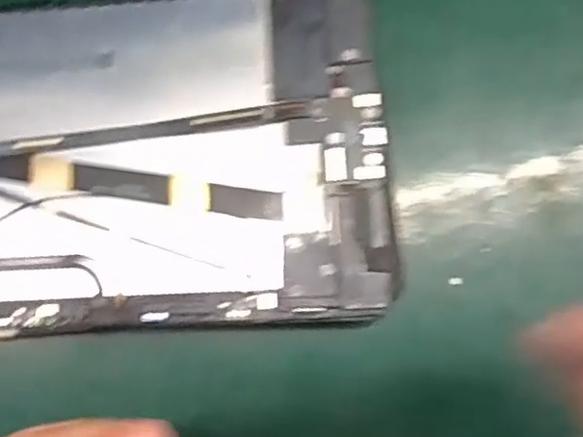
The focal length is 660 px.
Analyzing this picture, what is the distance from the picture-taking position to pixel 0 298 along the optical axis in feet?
0.92

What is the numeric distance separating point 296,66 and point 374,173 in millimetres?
57

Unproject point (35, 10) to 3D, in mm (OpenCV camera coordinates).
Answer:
(-119, -97, 297)

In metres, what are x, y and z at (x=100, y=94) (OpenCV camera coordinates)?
(-0.085, -0.056, 0.290)

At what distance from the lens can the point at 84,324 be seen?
0.908 ft

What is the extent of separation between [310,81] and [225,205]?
6.5 cm

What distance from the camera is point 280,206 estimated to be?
0.29 m

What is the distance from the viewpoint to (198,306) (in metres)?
0.28

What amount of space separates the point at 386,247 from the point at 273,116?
0.240 feet

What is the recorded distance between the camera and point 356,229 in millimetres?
284

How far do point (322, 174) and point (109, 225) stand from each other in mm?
95

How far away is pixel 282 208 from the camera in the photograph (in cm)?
28.6

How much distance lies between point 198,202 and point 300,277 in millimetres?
54

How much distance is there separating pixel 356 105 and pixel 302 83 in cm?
2.5

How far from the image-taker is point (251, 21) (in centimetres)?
29.7

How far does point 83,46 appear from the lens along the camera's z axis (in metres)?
0.29

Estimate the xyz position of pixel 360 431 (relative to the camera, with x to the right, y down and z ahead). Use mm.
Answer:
(31, 97, 305)

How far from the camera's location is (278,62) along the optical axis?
0.29 m
